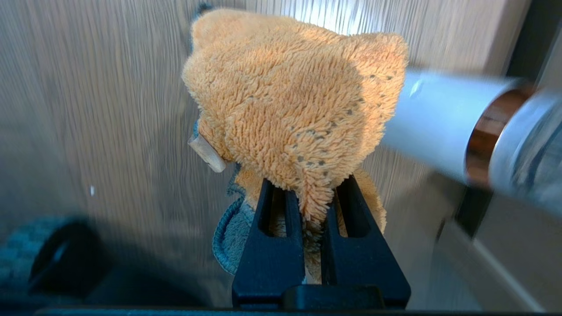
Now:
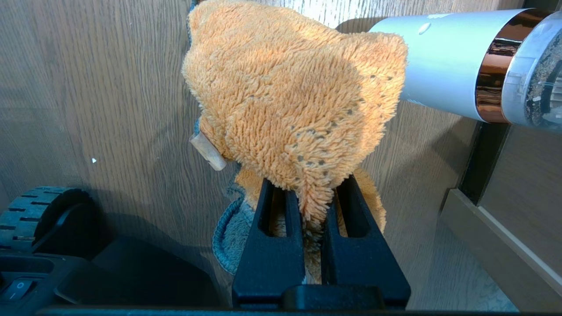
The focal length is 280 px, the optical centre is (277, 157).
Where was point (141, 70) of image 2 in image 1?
[141, 106]
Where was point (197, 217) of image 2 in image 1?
[195, 246]
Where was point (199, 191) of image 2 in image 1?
[197, 221]
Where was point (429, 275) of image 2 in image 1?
[426, 302]
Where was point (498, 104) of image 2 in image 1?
[487, 173]
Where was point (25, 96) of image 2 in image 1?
[25, 129]
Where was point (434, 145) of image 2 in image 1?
[429, 179]
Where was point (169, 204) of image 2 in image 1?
[167, 233]
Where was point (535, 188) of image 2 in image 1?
[529, 228]
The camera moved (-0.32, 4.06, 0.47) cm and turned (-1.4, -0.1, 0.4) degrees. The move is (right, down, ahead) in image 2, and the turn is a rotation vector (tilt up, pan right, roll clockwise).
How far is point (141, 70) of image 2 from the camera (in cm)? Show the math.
Match in image 1: (141, 106)
Lens distortion: small
Corrected for the turn = (141, 106) rotated by (1.4, 0.1, -0.4) degrees = (141, 100)
Shift in y = 100 - 70 = 30 px
Pixels from centre = 100 - 157 = -57 px
Depth = (focal length * move down - pixels from centre * move ahead) / shift = (280 * 4.06 - (-57) * 0.47) / 30 = (1136.8 - (-26.79)) / 30 = 1163.59 / 30 = 38.8 cm
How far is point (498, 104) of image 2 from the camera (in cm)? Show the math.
Match in image 1: (487, 173)
Lens distortion: too large to triangulate
Depth ≈ 17.8 cm
